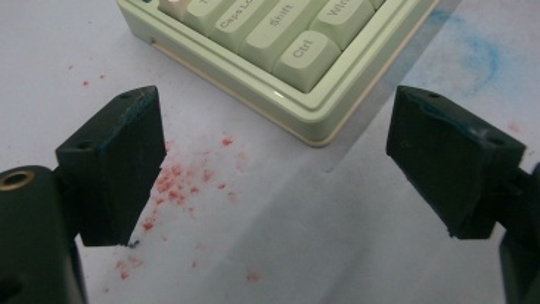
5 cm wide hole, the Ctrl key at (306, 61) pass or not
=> Yes
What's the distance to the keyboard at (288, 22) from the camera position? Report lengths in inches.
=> The keyboard at (288, 22) sits about 5.1 in away.
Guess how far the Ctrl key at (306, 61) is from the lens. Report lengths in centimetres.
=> About 11.9 cm from the camera.
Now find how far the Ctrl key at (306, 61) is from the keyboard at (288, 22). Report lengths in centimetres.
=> About 2.1 cm.
